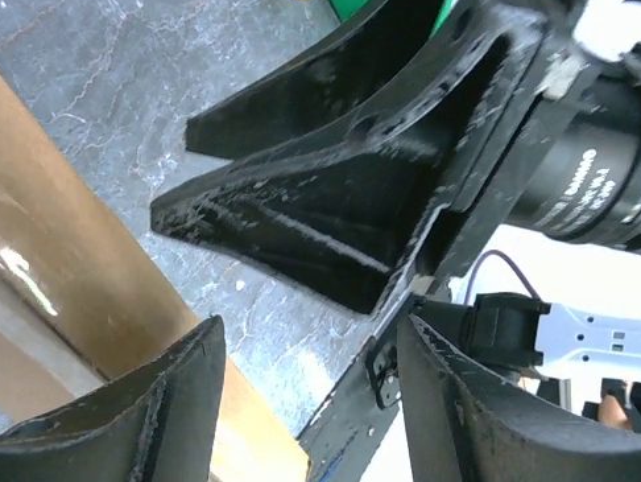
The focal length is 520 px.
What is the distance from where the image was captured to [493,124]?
0.120 m

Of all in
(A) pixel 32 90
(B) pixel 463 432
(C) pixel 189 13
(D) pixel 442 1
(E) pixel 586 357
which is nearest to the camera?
(B) pixel 463 432

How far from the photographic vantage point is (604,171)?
150mm

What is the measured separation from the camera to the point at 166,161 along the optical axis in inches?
11.85

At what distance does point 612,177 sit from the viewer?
0.495 ft

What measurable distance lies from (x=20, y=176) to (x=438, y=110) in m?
0.096

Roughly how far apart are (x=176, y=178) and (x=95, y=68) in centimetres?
7.3

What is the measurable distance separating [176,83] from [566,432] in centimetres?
28.8

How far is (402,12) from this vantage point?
0.170 m

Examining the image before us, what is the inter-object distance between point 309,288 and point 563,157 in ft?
0.278

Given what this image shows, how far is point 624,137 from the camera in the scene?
0.149 m

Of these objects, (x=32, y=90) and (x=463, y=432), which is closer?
(x=463, y=432)

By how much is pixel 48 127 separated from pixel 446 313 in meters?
0.415

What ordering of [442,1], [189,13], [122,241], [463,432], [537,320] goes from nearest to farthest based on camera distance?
1. [463,432]
2. [122,241]
3. [442,1]
4. [189,13]
5. [537,320]

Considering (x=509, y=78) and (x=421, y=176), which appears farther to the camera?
(x=421, y=176)

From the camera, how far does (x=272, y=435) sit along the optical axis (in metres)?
0.181

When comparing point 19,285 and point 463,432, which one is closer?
point 463,432

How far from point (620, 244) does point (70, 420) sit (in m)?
0.170

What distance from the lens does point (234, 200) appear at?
0.154 m

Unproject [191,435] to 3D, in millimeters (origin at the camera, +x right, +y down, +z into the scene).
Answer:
(-27, 41, 106)

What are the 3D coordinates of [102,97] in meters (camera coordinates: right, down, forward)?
(-0.112, -0.073, 0.265)

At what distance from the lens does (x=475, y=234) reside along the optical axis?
150 millimetres

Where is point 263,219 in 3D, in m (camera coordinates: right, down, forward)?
(-0.018, -0.006, 0.159)
